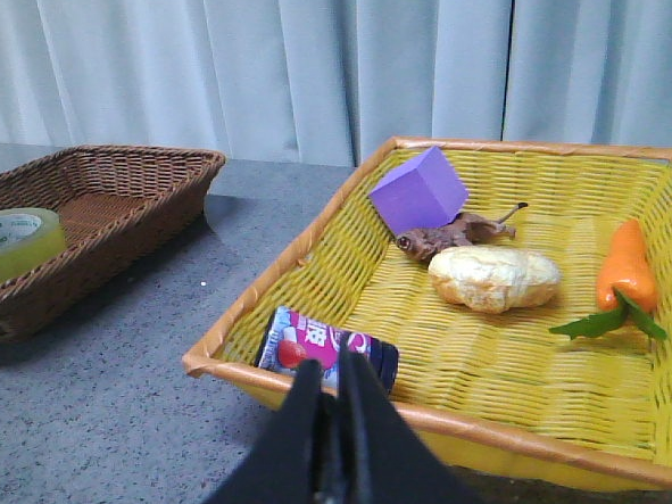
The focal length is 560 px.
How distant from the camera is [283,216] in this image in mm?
643

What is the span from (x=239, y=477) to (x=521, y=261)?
37.0 centimetres

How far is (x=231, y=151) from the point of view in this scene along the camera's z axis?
0.846 metres

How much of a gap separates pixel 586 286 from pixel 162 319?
349 mm

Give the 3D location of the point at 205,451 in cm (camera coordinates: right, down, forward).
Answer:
(-7.9, 12.1, 34.1)

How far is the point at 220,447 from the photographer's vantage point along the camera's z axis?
343 millimetres

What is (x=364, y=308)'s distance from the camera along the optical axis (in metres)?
0.454

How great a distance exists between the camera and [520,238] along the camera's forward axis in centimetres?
53.3

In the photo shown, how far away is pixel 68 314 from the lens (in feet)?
1.580

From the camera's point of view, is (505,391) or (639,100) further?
(639,100)

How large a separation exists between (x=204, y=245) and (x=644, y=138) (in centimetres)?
50.8

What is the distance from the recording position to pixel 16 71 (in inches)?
36.42

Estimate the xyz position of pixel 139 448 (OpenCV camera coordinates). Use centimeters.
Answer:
(-12.1, 12.1, 34.5)

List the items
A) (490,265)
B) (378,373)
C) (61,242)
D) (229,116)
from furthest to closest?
1. (229,116)
2. (61,242)
3. (490,265)
4. (378,373)

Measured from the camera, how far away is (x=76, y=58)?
0.862m

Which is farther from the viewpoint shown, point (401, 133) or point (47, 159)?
point (401, 133)

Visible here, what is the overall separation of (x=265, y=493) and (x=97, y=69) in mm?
928

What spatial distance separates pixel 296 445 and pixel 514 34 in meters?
0.658

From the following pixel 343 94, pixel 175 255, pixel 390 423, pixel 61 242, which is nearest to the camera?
pixel 390 423

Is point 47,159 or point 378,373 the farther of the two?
point 47,159

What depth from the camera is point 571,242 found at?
0.518 metres

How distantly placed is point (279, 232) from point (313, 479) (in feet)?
1.771

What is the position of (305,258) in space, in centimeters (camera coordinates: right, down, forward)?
(-2.4, 0.5, 44.3)
